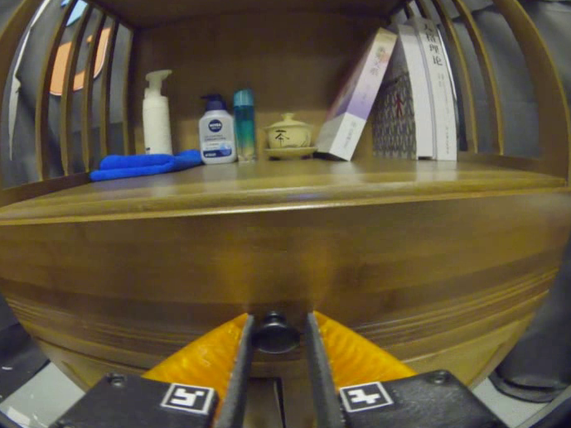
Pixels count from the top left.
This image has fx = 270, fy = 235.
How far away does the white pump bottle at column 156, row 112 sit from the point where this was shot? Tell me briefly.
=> 14 inches from the camera.
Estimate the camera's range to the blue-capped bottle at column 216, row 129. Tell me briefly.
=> Looks like 16 inches.
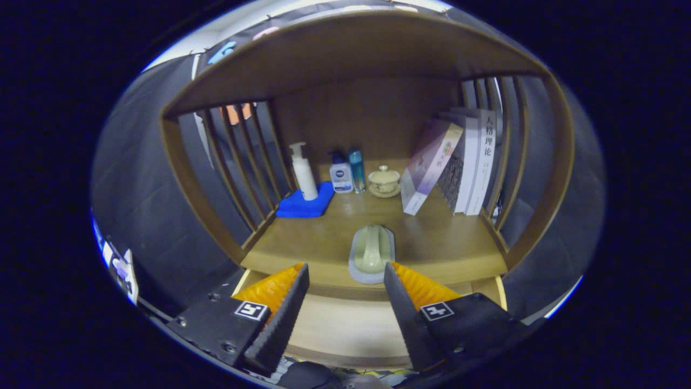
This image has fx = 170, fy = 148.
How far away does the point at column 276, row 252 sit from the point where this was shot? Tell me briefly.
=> 13 inches from the camera.
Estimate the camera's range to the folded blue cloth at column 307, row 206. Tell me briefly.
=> Looks like 17 inches.
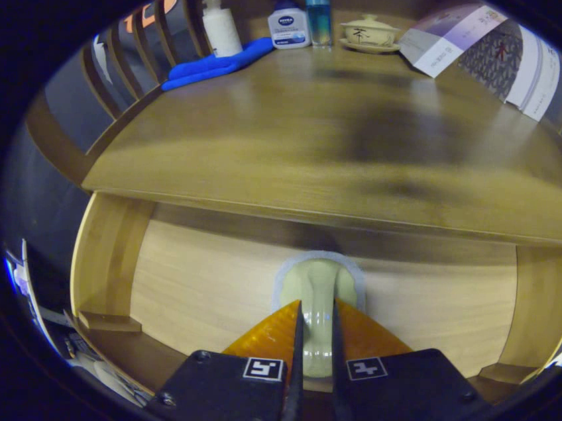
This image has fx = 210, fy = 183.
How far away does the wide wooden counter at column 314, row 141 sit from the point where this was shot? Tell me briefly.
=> 4 inches from the camera.
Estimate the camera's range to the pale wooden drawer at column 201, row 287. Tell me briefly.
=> Looks like 8 inches.
